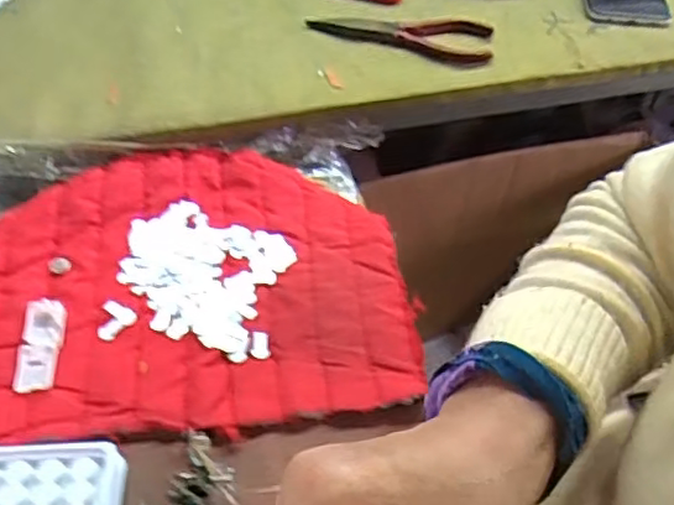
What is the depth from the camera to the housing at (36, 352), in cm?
41.0
